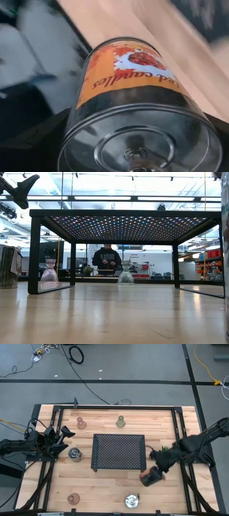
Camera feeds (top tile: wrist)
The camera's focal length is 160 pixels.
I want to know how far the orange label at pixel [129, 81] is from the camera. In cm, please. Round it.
7 centimeters
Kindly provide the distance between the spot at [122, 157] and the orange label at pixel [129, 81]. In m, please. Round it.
0.04 meters
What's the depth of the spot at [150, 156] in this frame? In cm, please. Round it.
8 centimeters
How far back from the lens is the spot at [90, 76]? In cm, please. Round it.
9 centimeters
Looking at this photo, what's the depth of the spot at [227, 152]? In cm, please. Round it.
7 centimeters
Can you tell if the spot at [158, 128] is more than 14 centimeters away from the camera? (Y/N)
N
